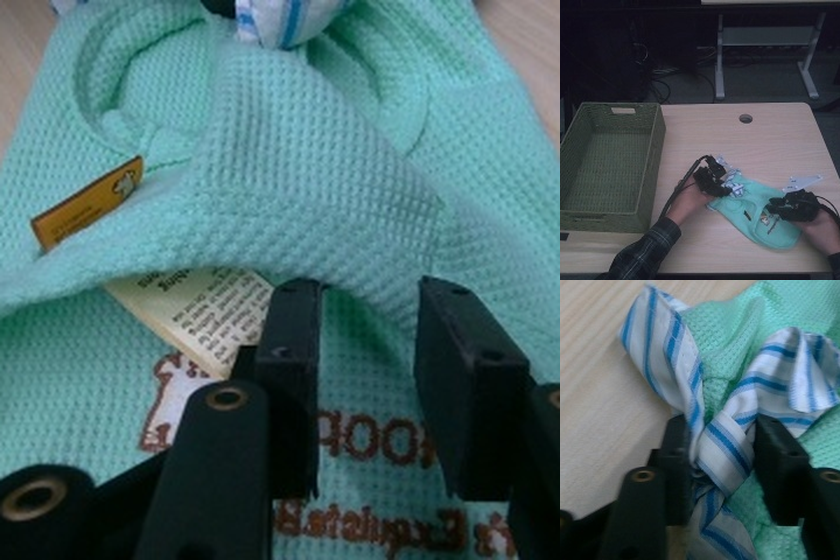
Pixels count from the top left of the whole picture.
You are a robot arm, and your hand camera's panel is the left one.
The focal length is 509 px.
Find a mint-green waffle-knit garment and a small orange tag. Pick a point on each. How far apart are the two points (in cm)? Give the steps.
Mint-green waffle-knit garment: pixel (316, 190), depth ~ 10.4 cm
Small orange tag: pixel (89, 208), depth ~ 11.5 cm
Offset in the image plane ~ 5.1 cm
Depth offset = 11.5 - 10.4 = 1.1 cm
Straight-line distance = sqrt(offset in the image plane**2 + depth offset**2) = sqrt(5.1**2 + 1.1**2) = 5.2 cm
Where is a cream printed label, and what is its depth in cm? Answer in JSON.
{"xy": [201, 311], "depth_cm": 10.3}
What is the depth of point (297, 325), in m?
0.076
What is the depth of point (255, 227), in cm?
9.6
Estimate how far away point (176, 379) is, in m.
0.101
